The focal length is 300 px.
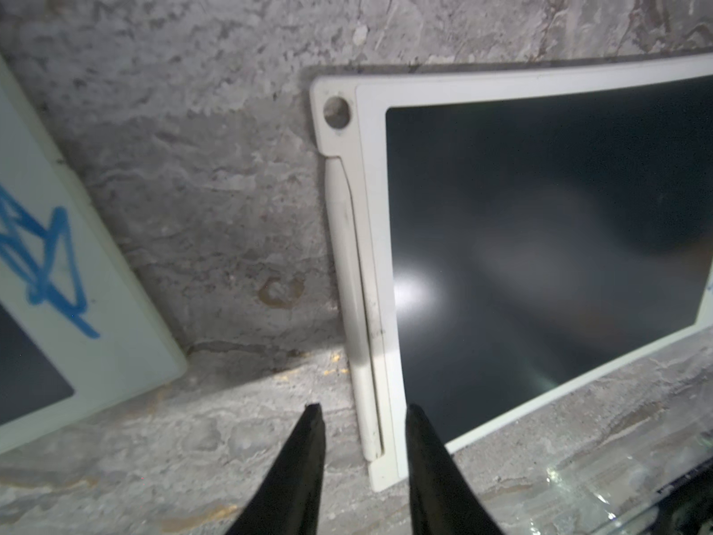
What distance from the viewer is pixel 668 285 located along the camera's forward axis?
0.552ft

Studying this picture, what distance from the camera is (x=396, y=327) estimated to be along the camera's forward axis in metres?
0.120

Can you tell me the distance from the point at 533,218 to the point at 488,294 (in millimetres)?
35

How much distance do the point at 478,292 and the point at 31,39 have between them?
0.490 ft

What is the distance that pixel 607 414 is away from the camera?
196 millimetres

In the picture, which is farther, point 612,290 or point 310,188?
point 612,290

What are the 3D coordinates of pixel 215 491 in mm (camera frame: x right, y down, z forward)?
(-54, 80, 120)

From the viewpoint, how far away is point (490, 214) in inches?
4.57

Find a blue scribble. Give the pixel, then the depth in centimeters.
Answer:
(36,259), 7.9 centimeters

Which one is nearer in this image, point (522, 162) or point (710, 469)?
point (522, 162)

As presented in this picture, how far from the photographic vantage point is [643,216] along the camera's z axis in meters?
0.142

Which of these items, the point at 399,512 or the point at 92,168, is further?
the point at 399,512

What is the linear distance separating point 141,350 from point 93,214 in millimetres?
38

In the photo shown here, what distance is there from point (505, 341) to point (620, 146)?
0.312 feet

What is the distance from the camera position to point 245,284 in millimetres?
99

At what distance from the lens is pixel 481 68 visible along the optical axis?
0.324ft

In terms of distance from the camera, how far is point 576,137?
0.117 meters

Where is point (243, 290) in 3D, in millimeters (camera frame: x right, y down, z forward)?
(-37, 7, 99)
